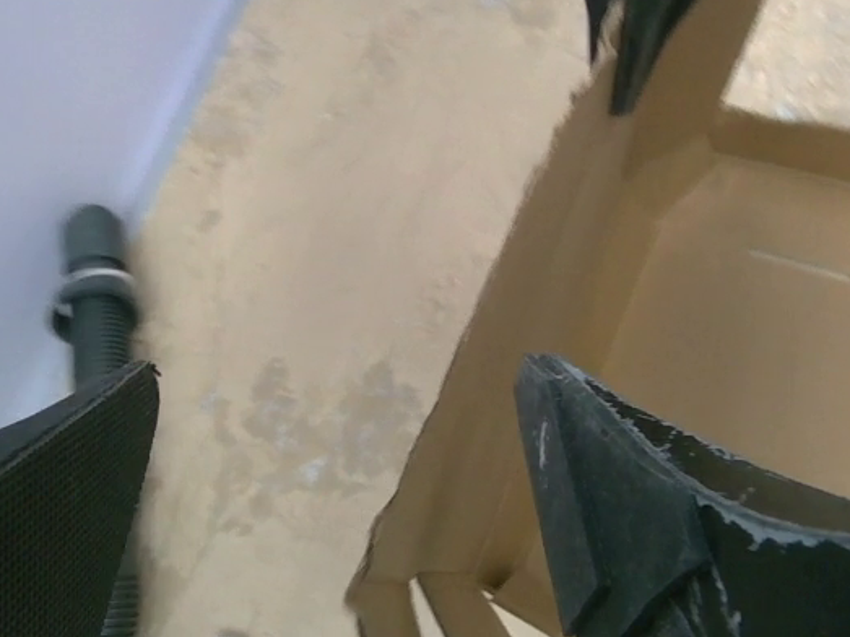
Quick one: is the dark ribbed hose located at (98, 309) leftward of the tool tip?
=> Yes.
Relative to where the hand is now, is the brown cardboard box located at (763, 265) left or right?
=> Right, as far as I can tell.
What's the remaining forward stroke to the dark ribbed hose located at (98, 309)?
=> Approx. 24.9 centimeters.
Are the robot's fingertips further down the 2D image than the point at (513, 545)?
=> No.
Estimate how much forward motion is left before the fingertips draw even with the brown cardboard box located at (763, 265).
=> 20.9 centimeters more.
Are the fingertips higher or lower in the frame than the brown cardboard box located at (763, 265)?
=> The fingertips are lower in the frame.
